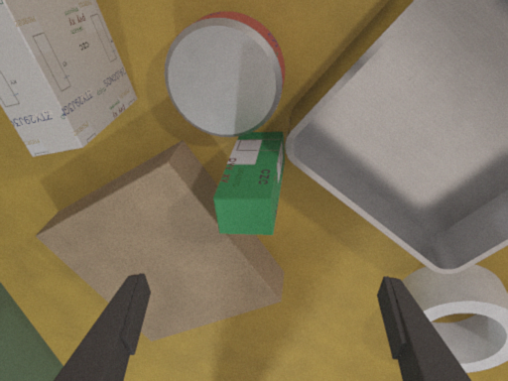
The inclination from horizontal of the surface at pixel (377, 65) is 0°.
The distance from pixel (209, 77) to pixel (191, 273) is 19.2 cm.
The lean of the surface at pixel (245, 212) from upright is 90°.
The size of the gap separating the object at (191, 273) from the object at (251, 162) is 3.5 cm.
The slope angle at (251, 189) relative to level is 90°.
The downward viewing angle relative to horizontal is 55°.
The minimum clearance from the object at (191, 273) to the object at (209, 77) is 3.5 cm.
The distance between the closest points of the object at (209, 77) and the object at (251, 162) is 1.0 cm.
